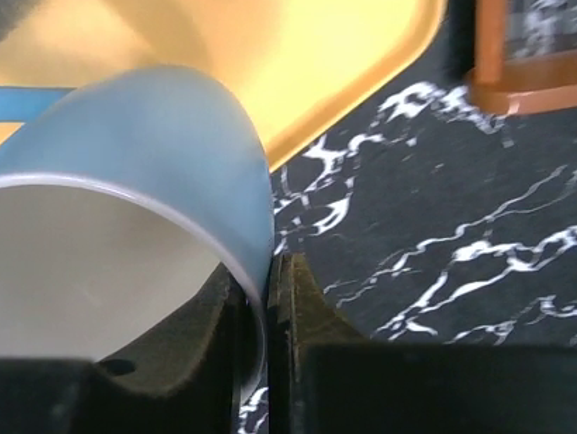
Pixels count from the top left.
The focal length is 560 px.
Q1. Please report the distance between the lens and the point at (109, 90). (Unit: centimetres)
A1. 15 centimetres

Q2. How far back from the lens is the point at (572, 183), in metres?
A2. 0.31 metres

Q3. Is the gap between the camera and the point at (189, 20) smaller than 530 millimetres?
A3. yes

